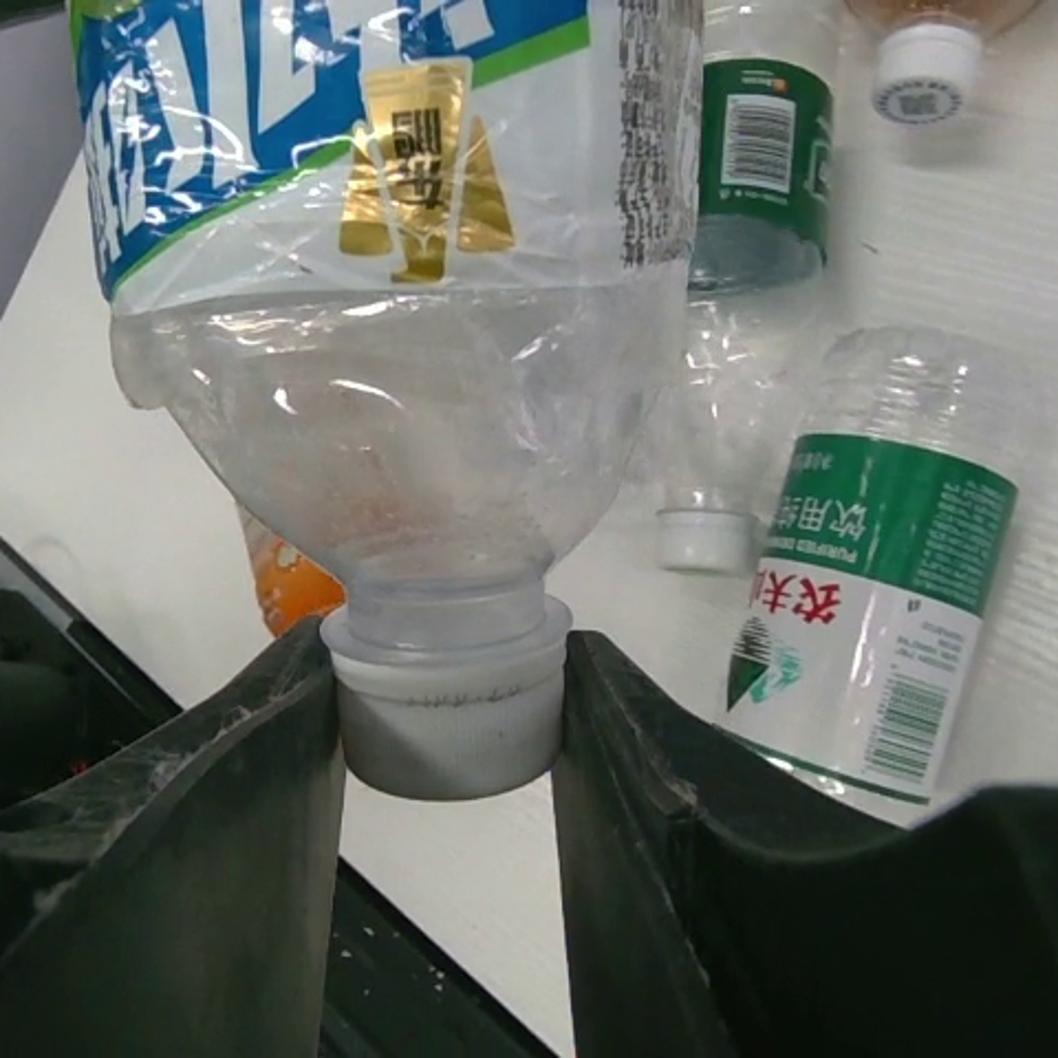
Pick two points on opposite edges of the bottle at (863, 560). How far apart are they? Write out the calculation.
Real size ≈ 5.8 cm
Endpoints: (772, 534), (987, 597)
Size in pixels = √((987 − 772)² + (597 − 534)²) = 224 px
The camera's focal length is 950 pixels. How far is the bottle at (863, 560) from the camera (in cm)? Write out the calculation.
Depth = focal length × real size ÷ size in pixels = 950 × 5.8 ÷ 224 = 24.6 cm
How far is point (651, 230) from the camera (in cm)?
9.2
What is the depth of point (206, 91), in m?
0.08
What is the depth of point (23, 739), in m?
0.45
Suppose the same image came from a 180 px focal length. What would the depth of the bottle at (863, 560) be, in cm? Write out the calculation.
Depth = focal length × real size ÷ size in pixels = 180 × 5.8 ÷ 224 = 4.7 cm
